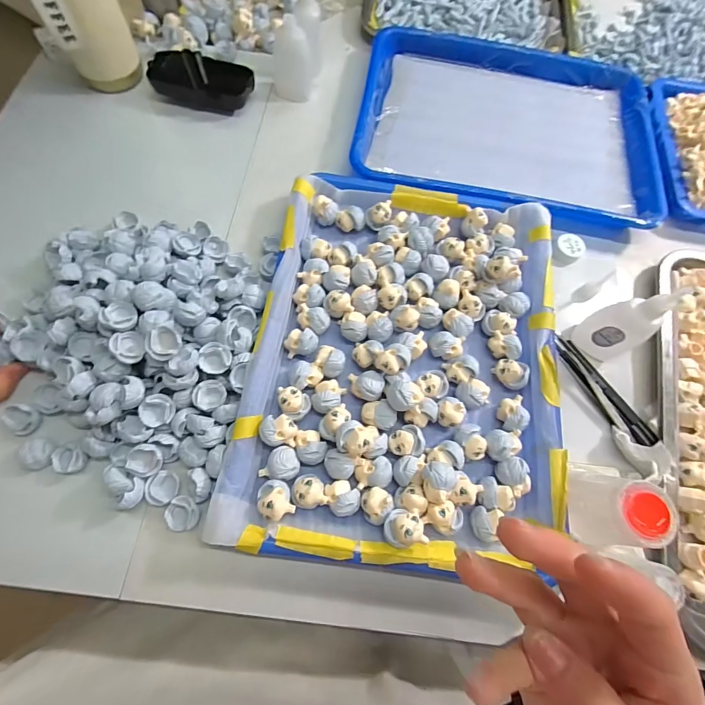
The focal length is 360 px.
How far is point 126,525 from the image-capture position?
0.27 metres

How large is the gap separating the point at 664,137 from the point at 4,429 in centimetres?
71.5

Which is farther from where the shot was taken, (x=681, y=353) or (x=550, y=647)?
(x=681, y=353)

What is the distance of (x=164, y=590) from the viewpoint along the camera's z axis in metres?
0.26

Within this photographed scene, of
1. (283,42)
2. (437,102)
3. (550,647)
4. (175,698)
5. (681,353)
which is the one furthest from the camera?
(437,102)

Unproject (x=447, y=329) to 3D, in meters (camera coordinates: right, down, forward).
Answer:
(0.085, -0.021, 0.326)

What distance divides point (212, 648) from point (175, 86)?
54.0 centimetres

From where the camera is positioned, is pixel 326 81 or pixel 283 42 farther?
pixel 326 81

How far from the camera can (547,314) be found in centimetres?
31.9

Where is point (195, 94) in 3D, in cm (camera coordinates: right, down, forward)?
(-17.0, -27.9, 39.0)

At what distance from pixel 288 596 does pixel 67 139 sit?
1.782 ft

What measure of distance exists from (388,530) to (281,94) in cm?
47.6

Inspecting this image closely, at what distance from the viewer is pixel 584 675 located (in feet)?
0.46

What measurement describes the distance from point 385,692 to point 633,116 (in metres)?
0.64

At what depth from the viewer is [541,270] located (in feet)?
1.09

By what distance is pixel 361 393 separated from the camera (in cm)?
29.3

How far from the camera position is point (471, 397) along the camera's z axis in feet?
0.96

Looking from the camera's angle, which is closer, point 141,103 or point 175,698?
point 175,698

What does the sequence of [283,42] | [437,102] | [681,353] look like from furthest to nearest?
1. [437,102]
2. [283,42]
3. [681,353]

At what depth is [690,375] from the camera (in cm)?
32.3

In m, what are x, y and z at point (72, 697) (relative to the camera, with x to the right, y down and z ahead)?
(-0.181, 0.223, 0.233)

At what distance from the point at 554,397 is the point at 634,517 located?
0.313 feet

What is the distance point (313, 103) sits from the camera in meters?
0.43
